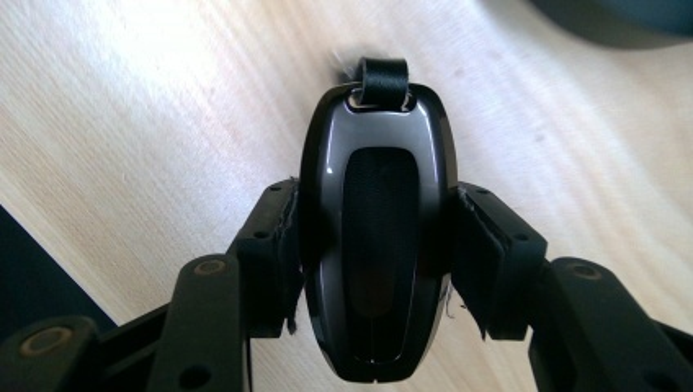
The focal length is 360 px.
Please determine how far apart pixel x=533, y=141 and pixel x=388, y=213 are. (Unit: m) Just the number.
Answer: 0.110
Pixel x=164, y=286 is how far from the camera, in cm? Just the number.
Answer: 16.5
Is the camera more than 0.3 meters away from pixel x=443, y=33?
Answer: nope
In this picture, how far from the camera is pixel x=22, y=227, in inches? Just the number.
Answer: 6.1
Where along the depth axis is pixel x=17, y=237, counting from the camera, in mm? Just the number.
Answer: 156
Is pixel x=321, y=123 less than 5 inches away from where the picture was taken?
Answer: yep
